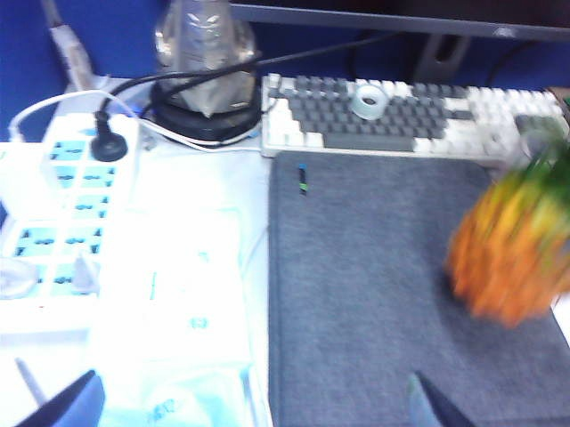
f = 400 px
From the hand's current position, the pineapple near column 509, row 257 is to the right.
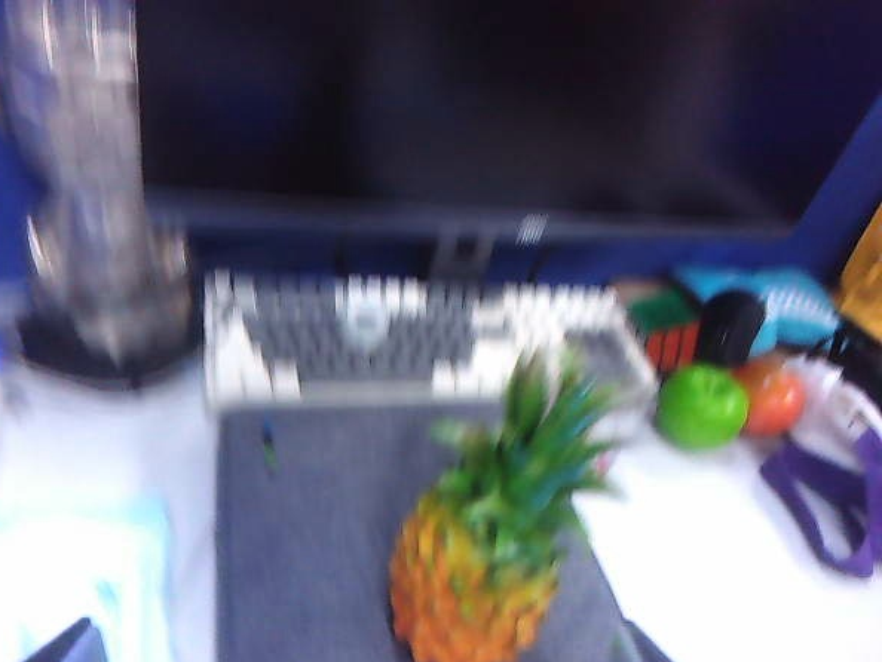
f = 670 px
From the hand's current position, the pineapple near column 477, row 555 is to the right.
